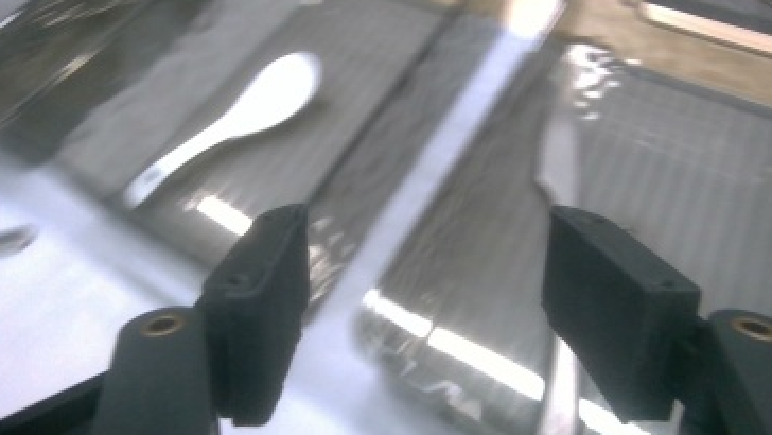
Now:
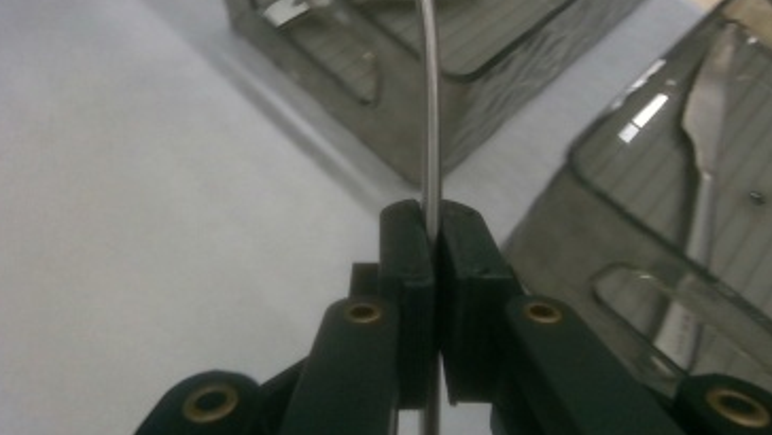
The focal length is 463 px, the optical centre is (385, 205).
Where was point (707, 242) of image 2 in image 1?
hidden
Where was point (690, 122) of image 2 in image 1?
[546, 170]
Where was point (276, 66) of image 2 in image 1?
[149, 241]
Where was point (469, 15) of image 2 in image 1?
[322, 125]
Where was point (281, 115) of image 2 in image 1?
[161, 289]
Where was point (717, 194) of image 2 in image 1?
hidden
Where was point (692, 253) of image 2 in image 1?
hidden
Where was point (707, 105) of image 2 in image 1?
[559, 147]
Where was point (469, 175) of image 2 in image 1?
[344, 295]
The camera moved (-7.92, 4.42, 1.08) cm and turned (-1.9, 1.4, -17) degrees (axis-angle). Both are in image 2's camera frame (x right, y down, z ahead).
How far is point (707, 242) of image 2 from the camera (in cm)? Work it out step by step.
In image 1: hidden, so can't triangulate
Estimated depth: about 22.0 cm
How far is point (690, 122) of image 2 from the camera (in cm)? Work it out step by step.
In image 1: (546, 170)
Lens distortion: small
Without the rotation = (546, 170) rotated by (1.9, -1.4, 17) degrees = (539, 202)
Parallax in x = 539 - 690 = -151 px
Pixels from centre = 539 - 385 = 154 px
Depth = (focal length * move right - pixels from centre * move ahead) / parallax = (463 * (-7.92) - 154 * 1.08) / (-151) = (-3666.96 - 166.32) / (-151) = -3833.28 / (-151) = 25.4 cm
